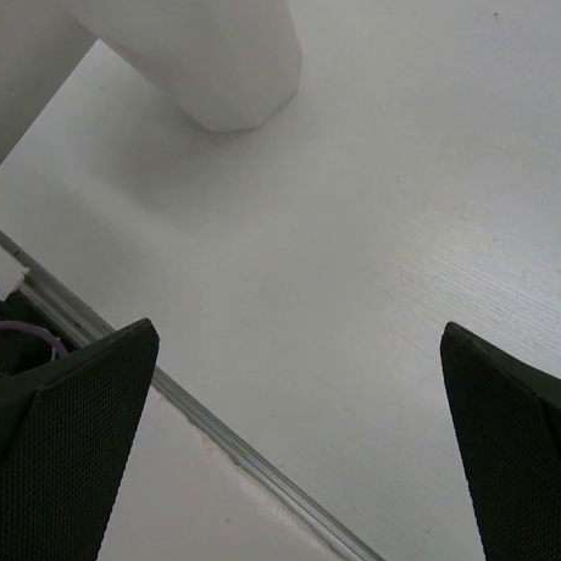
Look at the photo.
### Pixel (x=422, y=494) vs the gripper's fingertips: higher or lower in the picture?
Lower

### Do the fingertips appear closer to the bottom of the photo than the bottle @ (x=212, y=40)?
Yes

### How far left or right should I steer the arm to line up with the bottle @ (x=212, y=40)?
Left by 4 inches

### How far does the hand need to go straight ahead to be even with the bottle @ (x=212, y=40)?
14 inches

